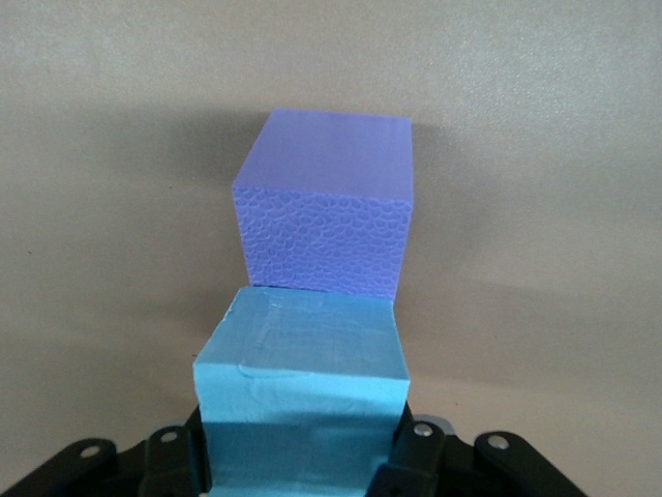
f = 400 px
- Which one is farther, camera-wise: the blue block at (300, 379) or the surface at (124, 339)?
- Probably the surface at (124, 339).
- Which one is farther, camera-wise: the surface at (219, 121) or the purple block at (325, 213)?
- Probably the surface at (219, 121).
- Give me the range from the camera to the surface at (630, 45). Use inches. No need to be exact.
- Somewhere near 7 inches.
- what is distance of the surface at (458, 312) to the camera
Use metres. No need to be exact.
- About 0.22 metres from the camera.
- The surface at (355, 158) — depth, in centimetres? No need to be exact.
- Somewhere near 15 centimetres.
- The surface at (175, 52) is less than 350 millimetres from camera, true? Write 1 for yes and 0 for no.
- 1
